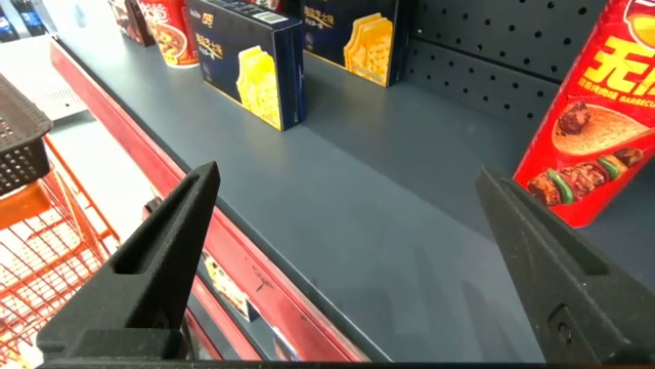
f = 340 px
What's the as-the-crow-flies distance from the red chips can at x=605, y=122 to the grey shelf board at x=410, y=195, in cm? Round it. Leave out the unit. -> 14
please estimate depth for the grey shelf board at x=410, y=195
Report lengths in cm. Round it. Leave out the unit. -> 30
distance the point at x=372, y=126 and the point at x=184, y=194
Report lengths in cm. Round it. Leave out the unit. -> 30
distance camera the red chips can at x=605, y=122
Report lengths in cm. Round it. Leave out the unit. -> 23
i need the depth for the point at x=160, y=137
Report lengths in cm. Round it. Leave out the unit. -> 36
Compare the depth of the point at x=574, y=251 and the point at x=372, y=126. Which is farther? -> point at x=372, y=126
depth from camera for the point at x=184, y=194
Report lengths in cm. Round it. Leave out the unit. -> 10
